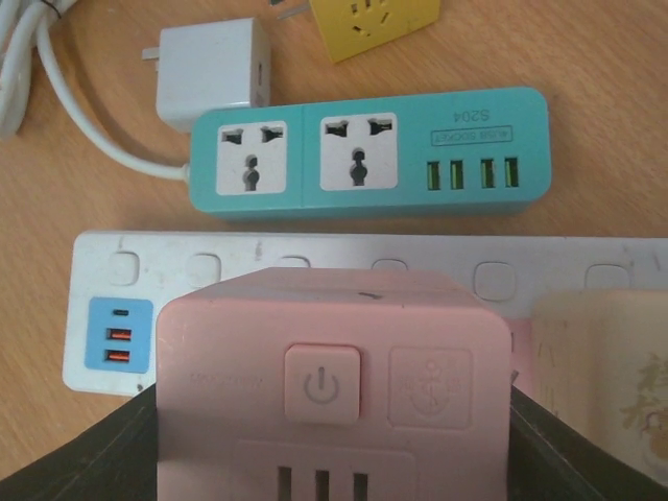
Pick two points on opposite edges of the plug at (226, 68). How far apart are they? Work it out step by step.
Actual span ≈ 5.9 cm
Endpoints: (158, 84), (270, 58)
Span in pixels = √((270 − 158)² + (84 − 58)²) = 115 px
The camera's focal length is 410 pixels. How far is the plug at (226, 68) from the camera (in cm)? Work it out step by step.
Distance from the camera = focal length × actual span ÷ span in pixels = 410 × 5.9 ÷ 115 = 21.0 cm
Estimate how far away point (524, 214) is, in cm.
19.2
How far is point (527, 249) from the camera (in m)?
0.16
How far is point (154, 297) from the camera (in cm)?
19.0
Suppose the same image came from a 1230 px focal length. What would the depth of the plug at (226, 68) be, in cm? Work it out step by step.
Distance from the camera = focal length × actual span ÷ span in pixels = 1230 × 5.9 ÷ 115 = 63.1 cm
